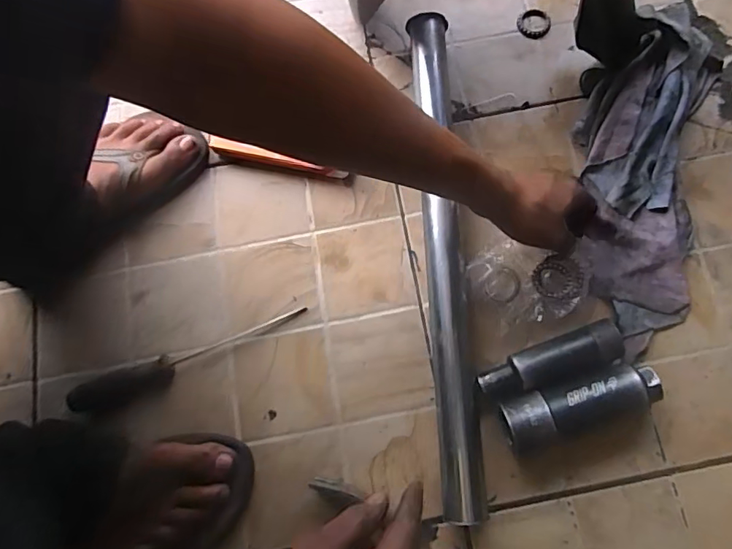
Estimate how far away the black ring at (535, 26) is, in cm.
62.5
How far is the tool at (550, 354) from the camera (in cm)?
50.0
